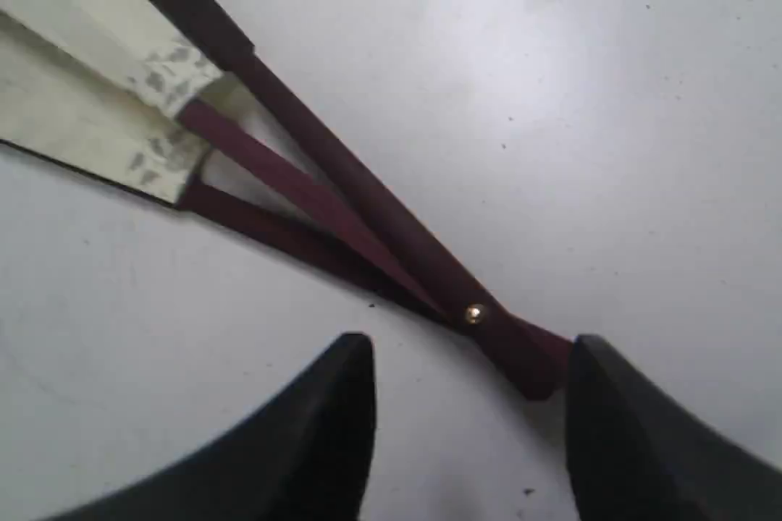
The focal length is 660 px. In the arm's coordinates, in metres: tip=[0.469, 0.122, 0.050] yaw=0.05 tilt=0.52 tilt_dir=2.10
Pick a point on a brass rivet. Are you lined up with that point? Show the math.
Brass rivet: at (473, 313)
Going straight down, the gripper lands at: (524, 358)
Offset right in the picture ≈ -0.014 m
Offset up in the picture ≈ 0.012 m
Picture right, in the arm's axes = (cos(yaw), sin(yaw)) = (cos(0.05), sin(0.05)) = (0.999, 0.050)
Picture up, in the arm's axes = (-sin(yaw), cos(yaw)) = (-0.050, 0.999)
Move = offset right × picture right + offset up × picture up = -0.014 × (0.999, 0.050) + 0.012 × (-0.050, 0.999) = (-0.015, 0.011) m
Target = tip + move = (0.469, 0.122) + (-0.015, 0.011) = (0.454, 0.133) m
Distance to move = √((-0.015)² + 0.011²) = 0.019 m
Lined up (within 0.02 m)? 0.019 < 0.02, so yes
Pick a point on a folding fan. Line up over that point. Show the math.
Folding fan: at (325, 202)
Going straight down, the gripper lands at: (524, 358)
Offset right in the picture ≈ -0.060 m
Offset up in the picture ≈ 0.044 m
Picture right, in the arm's axes = (cos(yaw), sin(yaw)) = (cos(0.05), sin(0.05)) = (0.999, 0.050)
Picture up, in the arm's axes = (-sin(yaw), cos(yaw)) = (-0.050, 0.999)
Move = offset right × picture right + offset up × picture up = -0.060 × (0.999, 0.050) + 0.044 × (-0.050, 0.999) = (-0.062, 0.041) m
Target = tip + move = (0.469, 0.122) + (-0.062, 0.041) = (0.407, 0.163) m
Distance to move = √((-0.062)² + 0.041²) = 0.074 m
Already lined up (within 0.02 m)? 0.074 ≥ 0.02, so no
